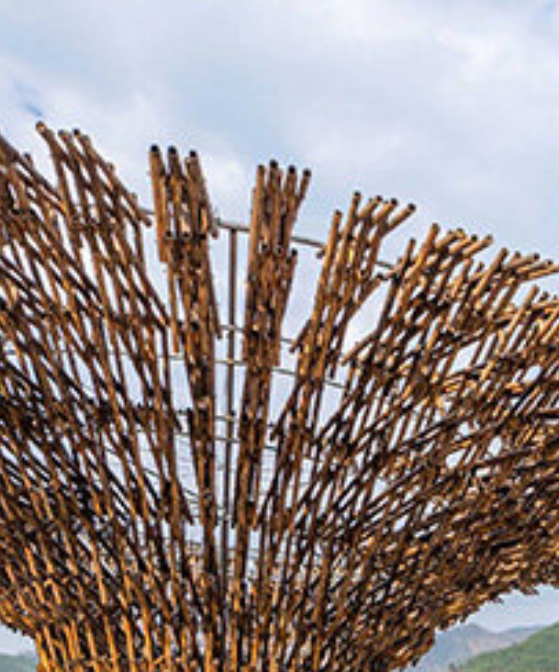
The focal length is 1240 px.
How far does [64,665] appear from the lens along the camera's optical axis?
421 inches

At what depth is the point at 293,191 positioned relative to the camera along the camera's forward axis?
995 cm

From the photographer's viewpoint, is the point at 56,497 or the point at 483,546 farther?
the point at 483,546

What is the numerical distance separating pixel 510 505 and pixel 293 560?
8.22 feet

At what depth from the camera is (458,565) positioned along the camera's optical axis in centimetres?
1183

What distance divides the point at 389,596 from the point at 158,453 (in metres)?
2.67

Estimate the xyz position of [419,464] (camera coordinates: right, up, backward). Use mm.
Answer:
(1216, -1129, -11034)

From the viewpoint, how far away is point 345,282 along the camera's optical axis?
33.5 ft

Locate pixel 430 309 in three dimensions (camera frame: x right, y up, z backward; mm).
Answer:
(1246, 209, -10600)

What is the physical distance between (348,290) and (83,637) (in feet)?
12.3

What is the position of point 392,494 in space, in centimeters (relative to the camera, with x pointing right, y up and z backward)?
(97, -139, -1095)

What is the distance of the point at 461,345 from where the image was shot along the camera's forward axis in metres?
10.9

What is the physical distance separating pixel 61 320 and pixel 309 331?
2060 mm

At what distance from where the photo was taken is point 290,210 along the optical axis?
9981mm

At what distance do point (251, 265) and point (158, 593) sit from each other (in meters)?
2.89

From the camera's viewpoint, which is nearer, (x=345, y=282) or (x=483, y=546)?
(x=345, y=282)

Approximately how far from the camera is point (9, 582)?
34.9 feet

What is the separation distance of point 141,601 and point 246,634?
947 mm

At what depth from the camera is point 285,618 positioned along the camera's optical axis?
10.6m

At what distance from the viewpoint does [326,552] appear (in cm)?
1074
